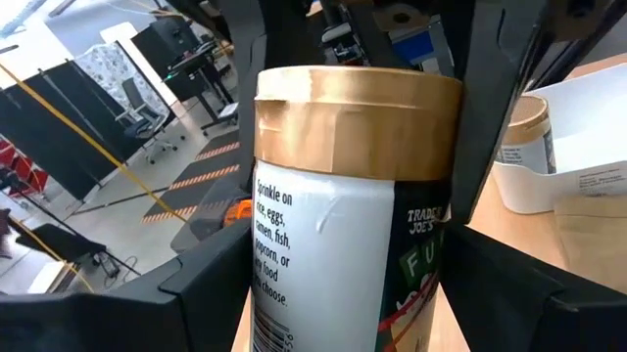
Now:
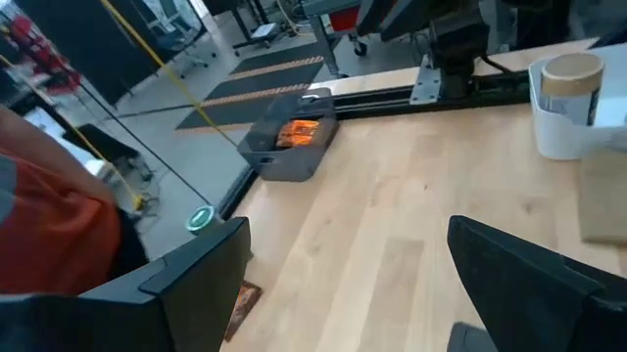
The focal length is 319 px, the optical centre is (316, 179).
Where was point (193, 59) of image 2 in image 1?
[162, 144]
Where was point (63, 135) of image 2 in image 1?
[17, 240]
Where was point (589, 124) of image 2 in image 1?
[551, 171]
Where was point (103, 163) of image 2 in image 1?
[62, 265]
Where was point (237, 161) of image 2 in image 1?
hidden
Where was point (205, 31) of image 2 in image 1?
[174, 117]
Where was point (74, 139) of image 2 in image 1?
[31, 242]
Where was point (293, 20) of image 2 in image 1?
hidden
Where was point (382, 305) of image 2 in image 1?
out of view
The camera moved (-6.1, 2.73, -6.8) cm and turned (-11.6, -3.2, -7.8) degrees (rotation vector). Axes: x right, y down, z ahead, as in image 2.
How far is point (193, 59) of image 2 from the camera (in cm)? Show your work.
Match in image 1: (162, 144)
Lens distortion: small
Without the rotation = (162, 144) rotated by (11.6, 3.2, 7.8) degrees = (187, 58)
Shift in x = 187 − 193 = -6 px, too small to triangulate
Depth by eye ≈ 500.2 cm
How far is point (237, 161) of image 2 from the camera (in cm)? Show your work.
Match in image 1: hidden, so can't triangulate
Depth by eye ≈ 245.2 cm
